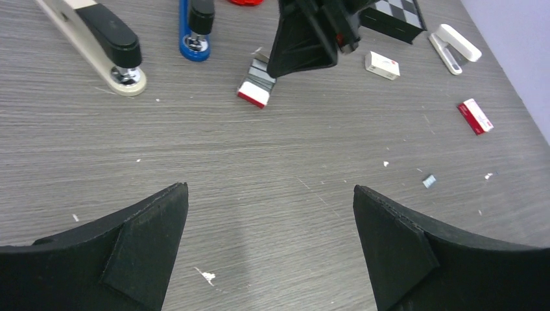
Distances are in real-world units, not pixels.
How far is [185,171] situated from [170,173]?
1.4 cm

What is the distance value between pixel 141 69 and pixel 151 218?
0.838 feet

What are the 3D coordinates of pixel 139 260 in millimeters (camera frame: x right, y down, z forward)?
(-46, 35, 95)

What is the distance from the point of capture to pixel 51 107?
0.255m

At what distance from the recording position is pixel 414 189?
398 mm

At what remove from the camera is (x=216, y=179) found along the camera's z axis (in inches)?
11.41

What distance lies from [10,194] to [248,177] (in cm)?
19.9

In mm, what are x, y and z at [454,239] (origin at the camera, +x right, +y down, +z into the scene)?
(48, 22, 74)

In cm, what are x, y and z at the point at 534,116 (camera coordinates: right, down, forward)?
(60.9, -9.7, 65.1)

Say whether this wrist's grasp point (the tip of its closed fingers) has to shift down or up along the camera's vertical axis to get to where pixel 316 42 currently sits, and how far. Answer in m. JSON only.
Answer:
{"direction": "up", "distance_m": 0.121}

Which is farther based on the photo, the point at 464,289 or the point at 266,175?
the point at 266,175

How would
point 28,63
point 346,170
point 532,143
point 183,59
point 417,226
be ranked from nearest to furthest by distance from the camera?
1. point 417,226
2. point 28,63
3. point 183,59
4. point 346,170
5. point 532,143

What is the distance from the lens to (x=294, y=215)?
307 millimetres

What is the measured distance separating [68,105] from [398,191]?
1.302 ft

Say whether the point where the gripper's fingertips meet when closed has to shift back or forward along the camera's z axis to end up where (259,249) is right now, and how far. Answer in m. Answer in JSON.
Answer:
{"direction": "forward", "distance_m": 0.128}

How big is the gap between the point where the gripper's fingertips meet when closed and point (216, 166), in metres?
0.158

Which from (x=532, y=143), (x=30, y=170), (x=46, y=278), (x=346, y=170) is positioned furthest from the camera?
(x=532, y=143)

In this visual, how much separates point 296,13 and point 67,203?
0.248 m

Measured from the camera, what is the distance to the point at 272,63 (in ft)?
0.926

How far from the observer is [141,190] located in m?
0.257

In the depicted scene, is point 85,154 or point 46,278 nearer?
point 46,278

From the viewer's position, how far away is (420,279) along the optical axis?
81 millimetres

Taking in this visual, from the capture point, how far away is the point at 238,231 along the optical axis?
277mm

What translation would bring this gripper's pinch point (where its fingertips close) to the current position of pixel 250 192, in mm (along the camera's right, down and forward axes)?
(-24, 19, 148)

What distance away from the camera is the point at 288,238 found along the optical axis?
0.966 feet

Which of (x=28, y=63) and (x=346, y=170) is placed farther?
(x=346, y=170)

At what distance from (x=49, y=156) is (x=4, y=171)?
3.1 cm
